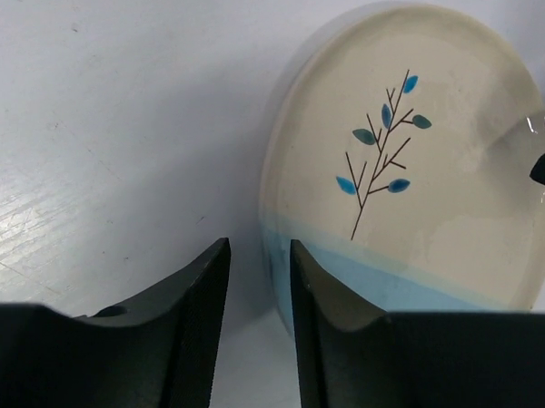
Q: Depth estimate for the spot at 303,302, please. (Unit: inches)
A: 3.7 inches
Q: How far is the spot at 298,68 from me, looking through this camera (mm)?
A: 154 millimeters
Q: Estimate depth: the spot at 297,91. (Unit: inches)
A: 6.1 inches
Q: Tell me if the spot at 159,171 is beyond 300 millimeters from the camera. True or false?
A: False
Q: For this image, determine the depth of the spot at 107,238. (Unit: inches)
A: 5.1 inches
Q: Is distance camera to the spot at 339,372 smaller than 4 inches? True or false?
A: True
